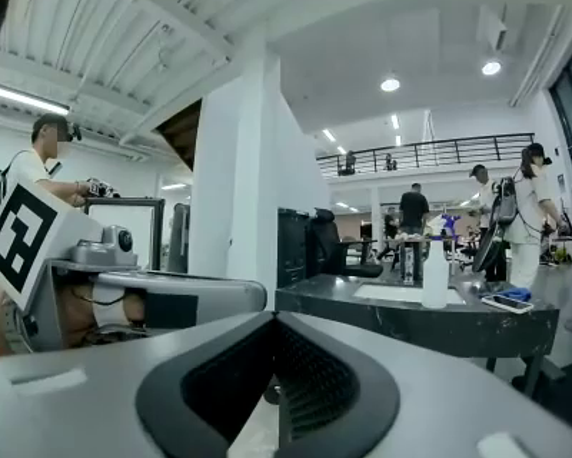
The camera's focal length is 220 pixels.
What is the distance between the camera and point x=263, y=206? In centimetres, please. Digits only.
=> 134.1
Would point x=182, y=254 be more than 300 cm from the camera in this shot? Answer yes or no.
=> No
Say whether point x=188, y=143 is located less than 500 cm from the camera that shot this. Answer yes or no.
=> Yes
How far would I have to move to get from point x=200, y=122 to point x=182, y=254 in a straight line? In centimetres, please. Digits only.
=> 138.9
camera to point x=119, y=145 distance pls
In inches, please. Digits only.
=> 124.6
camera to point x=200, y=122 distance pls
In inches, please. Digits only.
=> 80.5
